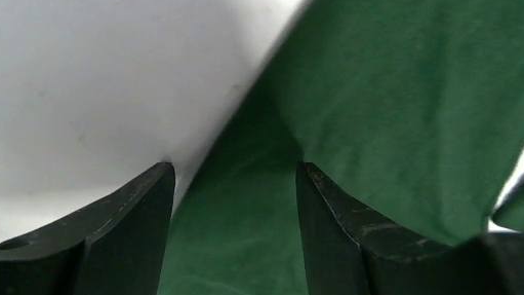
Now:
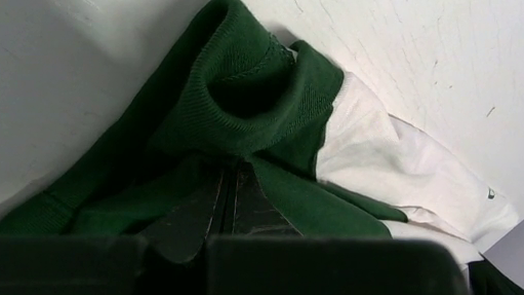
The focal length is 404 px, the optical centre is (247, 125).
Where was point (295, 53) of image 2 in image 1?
out of view
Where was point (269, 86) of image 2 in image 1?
out of view
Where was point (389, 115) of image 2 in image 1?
out of view
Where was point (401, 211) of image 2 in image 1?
out of view
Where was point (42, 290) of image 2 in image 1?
on the gripper
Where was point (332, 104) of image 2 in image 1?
out of view
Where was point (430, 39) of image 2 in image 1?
out of view
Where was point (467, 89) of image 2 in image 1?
out of view
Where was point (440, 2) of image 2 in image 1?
out of view
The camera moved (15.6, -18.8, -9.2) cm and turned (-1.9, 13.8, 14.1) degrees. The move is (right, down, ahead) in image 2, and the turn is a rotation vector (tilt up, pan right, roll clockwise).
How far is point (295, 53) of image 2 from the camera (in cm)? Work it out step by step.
Same point in image 1: out of view, so can't triangulate
Estimated depth ≈ 16.0 cm
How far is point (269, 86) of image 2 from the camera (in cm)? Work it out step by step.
Same point in image 1: out of view, so can't triangulate
Estimated depth ≈ 15.3 cm
